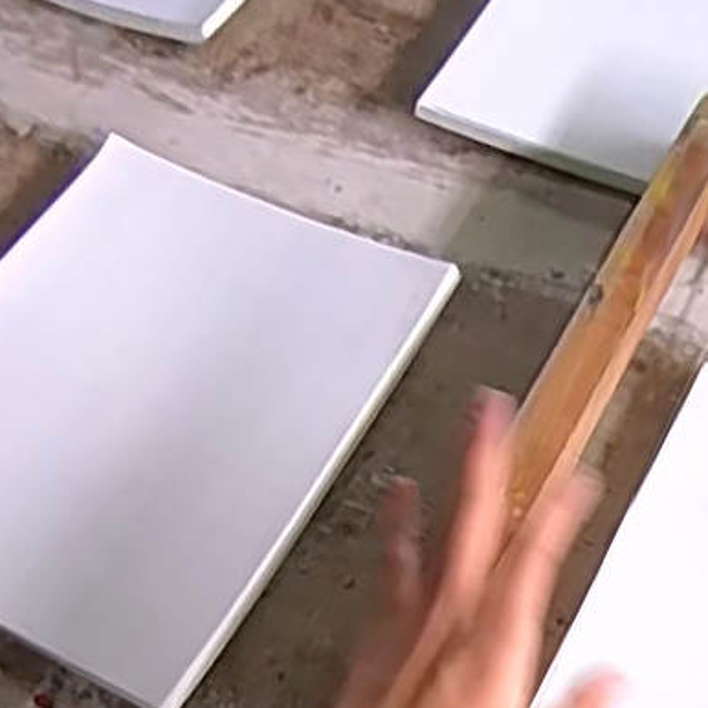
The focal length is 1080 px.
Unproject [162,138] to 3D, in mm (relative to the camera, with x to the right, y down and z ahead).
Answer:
(-117, -131, 693)

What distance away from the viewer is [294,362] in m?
0.557

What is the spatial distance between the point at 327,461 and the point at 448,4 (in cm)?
35.6

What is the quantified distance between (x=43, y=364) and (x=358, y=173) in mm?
215

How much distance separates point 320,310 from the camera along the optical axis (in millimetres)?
574

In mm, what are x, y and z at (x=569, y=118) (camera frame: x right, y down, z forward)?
(127, -136, 643)

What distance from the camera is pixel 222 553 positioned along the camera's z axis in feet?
1.632

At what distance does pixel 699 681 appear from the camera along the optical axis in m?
0.446

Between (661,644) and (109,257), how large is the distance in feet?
1.159

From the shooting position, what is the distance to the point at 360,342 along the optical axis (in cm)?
55.7

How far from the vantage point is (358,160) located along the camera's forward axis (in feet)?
2.175

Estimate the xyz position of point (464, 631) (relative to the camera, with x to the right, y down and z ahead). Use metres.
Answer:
(0.039, 0.098, 0.370)

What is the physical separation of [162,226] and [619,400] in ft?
0.869

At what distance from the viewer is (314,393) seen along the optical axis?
543mm

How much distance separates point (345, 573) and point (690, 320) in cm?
22.4

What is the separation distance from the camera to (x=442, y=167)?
0.653 m

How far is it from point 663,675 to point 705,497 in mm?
89

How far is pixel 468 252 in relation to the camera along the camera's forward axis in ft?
2.003
